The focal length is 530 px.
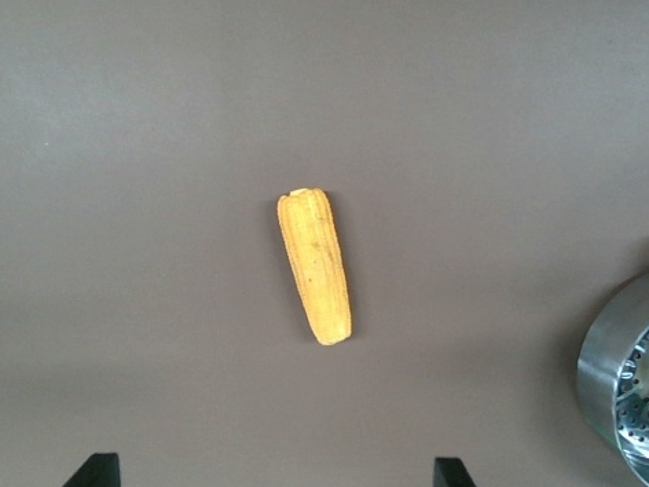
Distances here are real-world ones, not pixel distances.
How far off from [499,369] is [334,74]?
351 millimetres

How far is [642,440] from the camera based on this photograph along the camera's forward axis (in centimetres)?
57.0

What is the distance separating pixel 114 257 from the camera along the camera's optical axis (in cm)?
55.1

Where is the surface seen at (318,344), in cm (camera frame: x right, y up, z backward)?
(-0.7, -10.9, -56.5)

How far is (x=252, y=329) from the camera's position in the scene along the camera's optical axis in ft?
1.848

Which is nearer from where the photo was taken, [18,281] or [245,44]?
[245,44]

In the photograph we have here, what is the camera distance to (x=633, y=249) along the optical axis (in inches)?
21.62

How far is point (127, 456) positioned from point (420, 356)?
0.348 meters

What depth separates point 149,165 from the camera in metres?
0.537

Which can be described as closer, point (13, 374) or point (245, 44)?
point (245, 44)

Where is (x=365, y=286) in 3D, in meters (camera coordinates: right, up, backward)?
(0.042, -0.046, -0.556)

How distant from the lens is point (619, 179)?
539 mm

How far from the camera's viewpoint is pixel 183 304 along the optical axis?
0.559 meters

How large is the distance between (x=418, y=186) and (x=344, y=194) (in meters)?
0.075

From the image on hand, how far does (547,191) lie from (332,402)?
1.033ft

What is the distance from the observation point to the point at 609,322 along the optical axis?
1.740 ft

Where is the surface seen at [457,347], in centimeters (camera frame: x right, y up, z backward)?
(14.2, -11.1, -56.5)

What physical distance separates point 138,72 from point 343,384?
0.381 metres

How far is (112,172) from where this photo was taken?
1.767 ft

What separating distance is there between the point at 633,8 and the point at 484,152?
0.187 m

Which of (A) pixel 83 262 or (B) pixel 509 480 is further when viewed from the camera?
(B) pixel 509 480
